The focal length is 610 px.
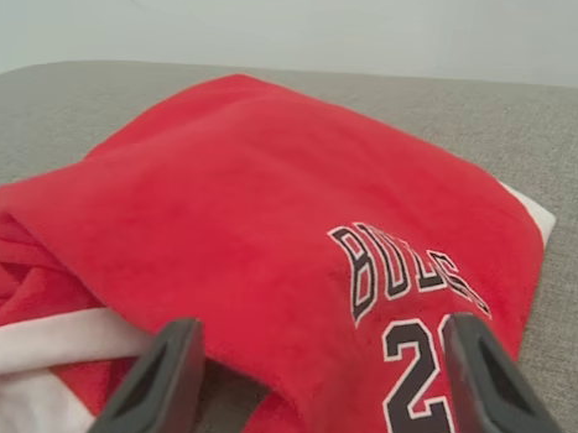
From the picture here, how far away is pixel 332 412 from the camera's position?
5.40 inches

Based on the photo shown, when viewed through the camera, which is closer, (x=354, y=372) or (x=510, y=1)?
(x=354, y=372)

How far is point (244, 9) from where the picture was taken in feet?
2.13

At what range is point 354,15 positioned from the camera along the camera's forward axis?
1.930 feet

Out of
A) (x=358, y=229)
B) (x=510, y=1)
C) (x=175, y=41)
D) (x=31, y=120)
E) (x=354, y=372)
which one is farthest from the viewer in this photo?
(x=175, y=41)

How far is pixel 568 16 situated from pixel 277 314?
45.0cm

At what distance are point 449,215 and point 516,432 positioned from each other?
0.12 m

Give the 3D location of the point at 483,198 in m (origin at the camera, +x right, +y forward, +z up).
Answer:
(0.065, 0.203, 0.006)

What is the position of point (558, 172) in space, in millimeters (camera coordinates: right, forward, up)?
(114, 255, 19)

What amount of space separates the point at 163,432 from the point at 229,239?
0.07 metres

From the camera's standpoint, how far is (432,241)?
0.18m

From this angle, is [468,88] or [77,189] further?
[468,88]

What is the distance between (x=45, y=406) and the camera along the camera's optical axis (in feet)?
0.47

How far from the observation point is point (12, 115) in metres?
0.43

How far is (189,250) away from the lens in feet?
0.50

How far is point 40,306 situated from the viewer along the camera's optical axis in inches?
6.25

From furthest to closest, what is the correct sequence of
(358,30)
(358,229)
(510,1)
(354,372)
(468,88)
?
(358,30) → (510,1) → (468,88) → (358,229) → (354,372)

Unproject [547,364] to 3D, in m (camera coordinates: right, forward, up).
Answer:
(0.076, 0.169, -0.043)

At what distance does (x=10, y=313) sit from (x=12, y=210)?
2.7 cm

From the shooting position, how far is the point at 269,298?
0.466 feet

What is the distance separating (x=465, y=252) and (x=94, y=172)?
0.11 m

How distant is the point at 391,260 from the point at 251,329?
46mm
